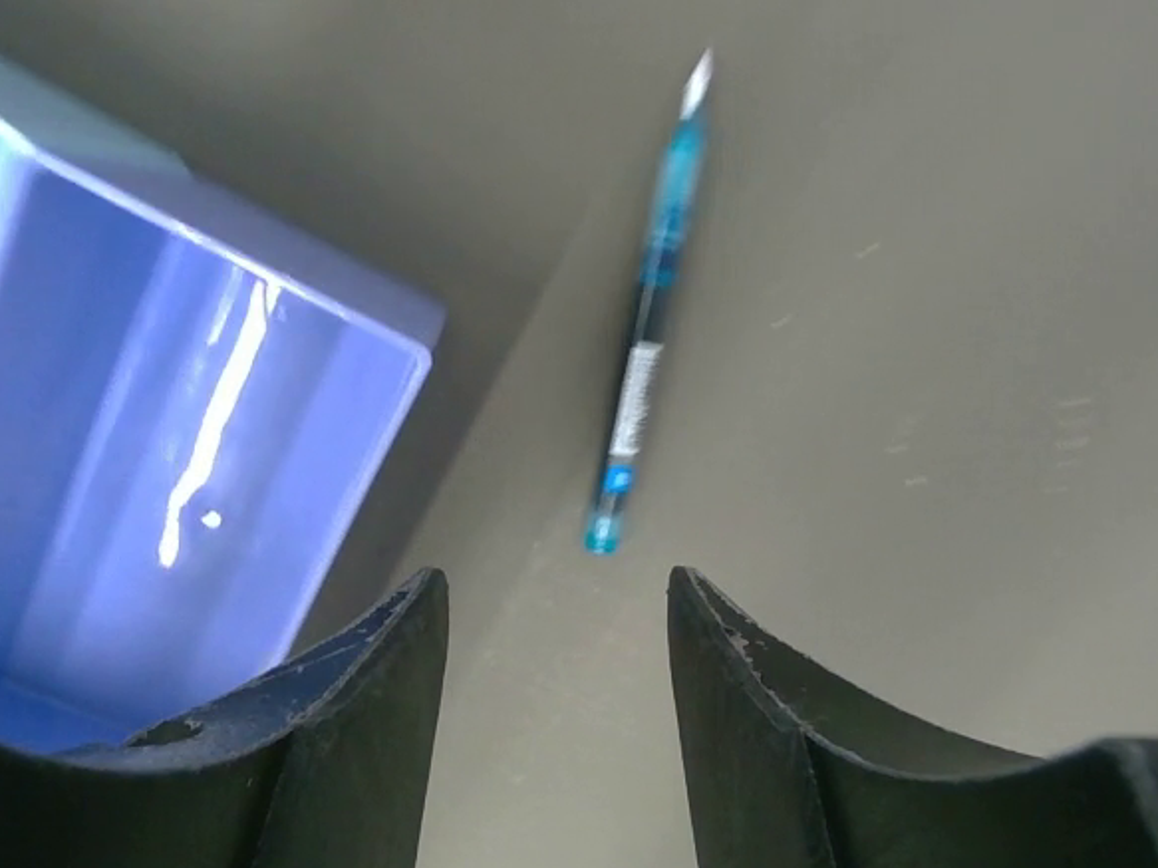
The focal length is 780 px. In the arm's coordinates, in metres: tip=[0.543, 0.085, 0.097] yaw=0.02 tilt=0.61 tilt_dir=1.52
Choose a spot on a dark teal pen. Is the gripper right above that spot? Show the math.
Dark teal pen: at (684, 157)
Going straight down, the gripper lands at: (546, 484)
Offset right in the picture ≈ 0.034 m
Offset up in the picture ≈ 0.087 m
Picture right, in the arm's axes = (cos(yaw), sin(yaw)) = (cos(0.02), sin(0.02)) = (1.000, 0.020)
Picture up, in the arm's axes = (-sin(yaw), cos(yaw)) = (-0.020, 1.000)
Move = offset right × picture right + offset up × picture up = 0.034 × (1.000, 0.020) + 0.087 × (-0.020, 1.000) = (0.032, 0.088) m
Goal = tip + move = (0.543, 0.085) + (0.032, 0.088) = (0.575, 0.173) m
Distance to move = √(0.032² + 0.088²) = 0.094 m
Lined up (within 0.02 m)? 0.094 ≥ 0.02, so no
